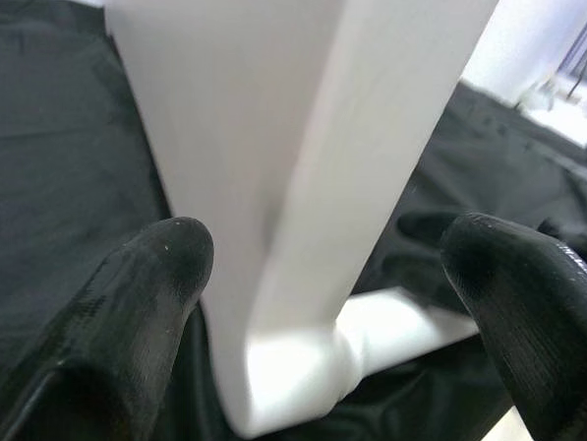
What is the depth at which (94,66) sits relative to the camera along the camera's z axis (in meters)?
0.392

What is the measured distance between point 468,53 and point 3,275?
227mm

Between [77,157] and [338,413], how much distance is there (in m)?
0.243

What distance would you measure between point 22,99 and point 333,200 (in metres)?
0.320

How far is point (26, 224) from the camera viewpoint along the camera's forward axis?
0.227 metres

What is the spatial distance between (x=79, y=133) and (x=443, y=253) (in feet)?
0.983

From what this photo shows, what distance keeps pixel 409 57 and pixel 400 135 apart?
2.2 cm

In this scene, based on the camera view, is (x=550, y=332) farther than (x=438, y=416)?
No

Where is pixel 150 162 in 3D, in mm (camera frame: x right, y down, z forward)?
(-108, -43, 300)

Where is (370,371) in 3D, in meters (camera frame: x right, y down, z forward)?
(0.039, 0.077, 0.202)

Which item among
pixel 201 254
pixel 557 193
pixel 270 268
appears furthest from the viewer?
pixel 557 193

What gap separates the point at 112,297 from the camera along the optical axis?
0.207 feet

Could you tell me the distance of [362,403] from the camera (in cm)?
21.0

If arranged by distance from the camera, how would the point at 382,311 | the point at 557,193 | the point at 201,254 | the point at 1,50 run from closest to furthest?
the point at 201,254
the point at 382,311
the point at 1,50
the point at 557,193

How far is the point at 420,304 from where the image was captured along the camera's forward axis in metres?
0.222

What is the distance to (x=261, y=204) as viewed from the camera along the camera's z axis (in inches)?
5.16

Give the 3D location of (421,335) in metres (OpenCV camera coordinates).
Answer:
(0.069, 0.062, 0.215)

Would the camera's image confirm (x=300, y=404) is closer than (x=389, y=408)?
Yes

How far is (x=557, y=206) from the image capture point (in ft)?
1.490

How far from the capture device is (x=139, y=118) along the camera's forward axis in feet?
1.114

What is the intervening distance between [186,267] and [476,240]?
6.3 cm

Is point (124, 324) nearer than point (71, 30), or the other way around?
point (124, 324)

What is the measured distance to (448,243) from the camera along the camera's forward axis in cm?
9.7
